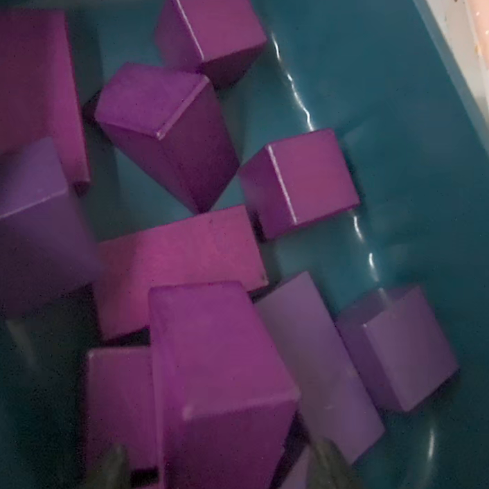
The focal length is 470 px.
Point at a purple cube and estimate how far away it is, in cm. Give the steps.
Pixel: (209, 29)
Edge pixels: (161, 54), (253, 10)
Size in the image = √((253 - 161)² + (54 - 10)²) = 102 px
Physical size ≈ 3.7 cm
Depth = focal length × physical size / size in the image = 470 × 3.7 / 102 = 17.0 cm
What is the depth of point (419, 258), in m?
0.176
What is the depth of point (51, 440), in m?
0.140
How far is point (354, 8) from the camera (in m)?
0.172
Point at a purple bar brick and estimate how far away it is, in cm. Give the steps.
Pixel: (158, 110)
Edge pixels: (115, 74), (234, 175)
Size in the image = √((234 - 115)² + (175 - 74)²) = 156 px
Physical size ≈ 5.5 cm
Depth = focal length × physical size / size in the image = 470 × 5.5 / 156 = 16.6 cm
